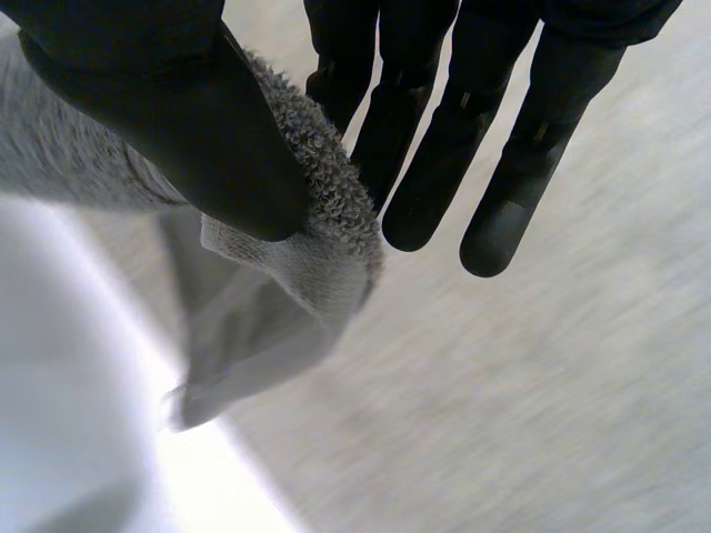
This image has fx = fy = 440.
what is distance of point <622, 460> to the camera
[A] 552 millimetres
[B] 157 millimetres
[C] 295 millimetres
[A]
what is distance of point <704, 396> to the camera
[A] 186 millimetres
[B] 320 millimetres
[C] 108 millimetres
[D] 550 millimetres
[D]
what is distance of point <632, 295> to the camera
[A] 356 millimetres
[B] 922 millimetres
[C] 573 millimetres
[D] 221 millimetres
[C]
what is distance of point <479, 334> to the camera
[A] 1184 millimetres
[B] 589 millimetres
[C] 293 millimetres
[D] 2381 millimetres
[B]
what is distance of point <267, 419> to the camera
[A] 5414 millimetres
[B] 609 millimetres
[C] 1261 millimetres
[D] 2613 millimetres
[B]
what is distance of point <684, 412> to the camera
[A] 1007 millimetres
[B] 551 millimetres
[B]
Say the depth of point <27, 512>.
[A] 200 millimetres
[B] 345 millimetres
[B]
